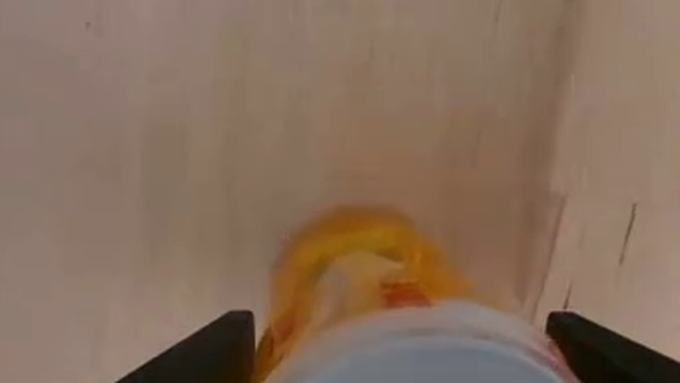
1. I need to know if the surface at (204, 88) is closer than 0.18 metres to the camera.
Yes
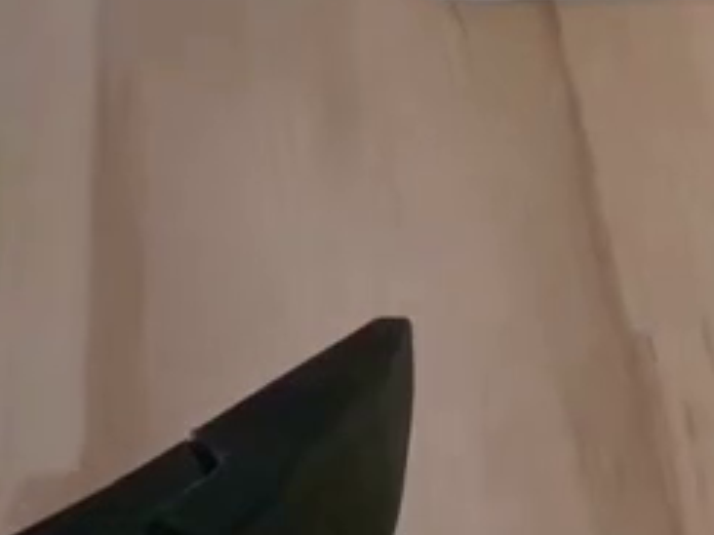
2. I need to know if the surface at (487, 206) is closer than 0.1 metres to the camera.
No
